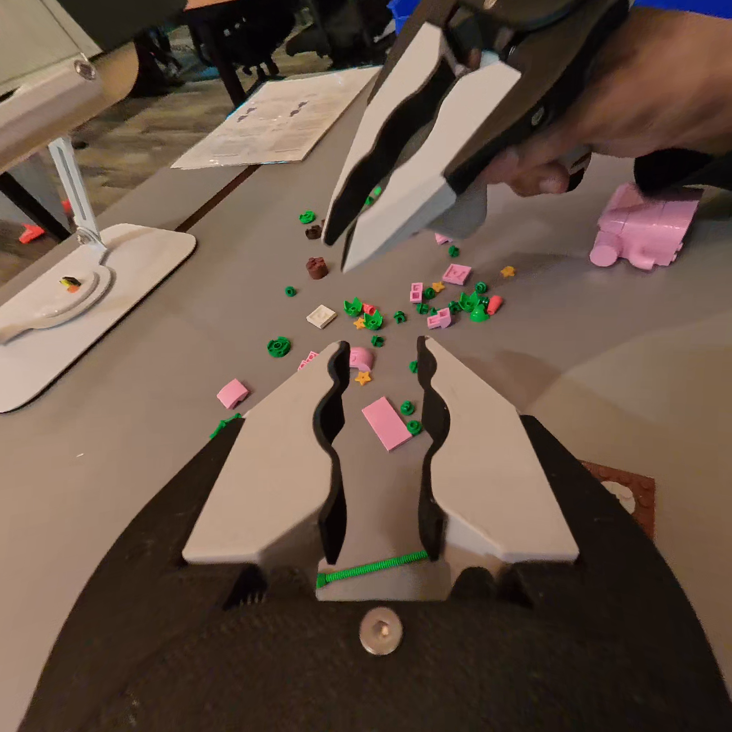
**Question:** Estimate the distance from the camera to the spot at 60,34. I need it in cm. No need to be exact.
**Answer:** 28 centimetres

**Question:** From the camera's point of view, is the spot at 571,119 more than 30 centimetres away? (yes/no)
**Answer:** No

**Question:** I'd like the distance from the camera to the spot at 616,457. I need it in cm. No need to be exact.
**Answer:** 16 centimetres

**Question:** Is the spot at 486,324 more than 10 centimetres from where the picture was taken? (yes/no)
**Answer:** Yes

**Question:** I want the one farther from the camera, the spot at 178,218 or the spot at 51,578.
**Answer:** The spot at 178,218

**Question:** I want to know how far the spot at 505,389 is from the camera. I need it in cm. No need to be exact.
**Answer:** 20 centimetres

